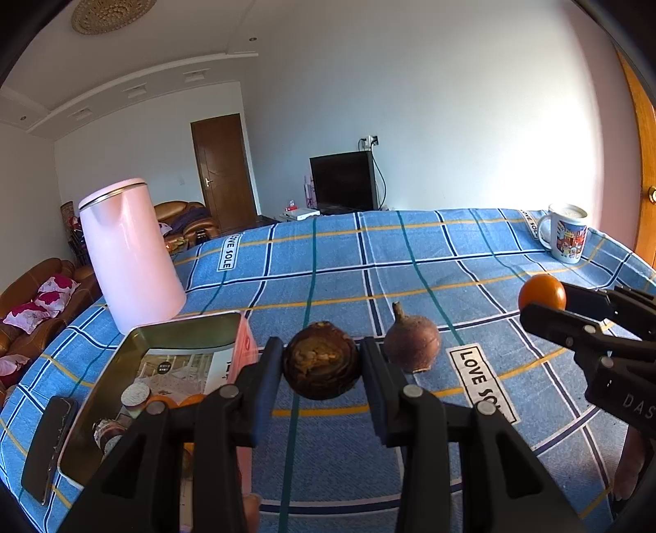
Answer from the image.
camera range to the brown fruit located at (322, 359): 10.6 cm
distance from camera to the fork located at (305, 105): no fork in view
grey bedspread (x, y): no grey bedspread visible
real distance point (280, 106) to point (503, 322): 322.4 cm
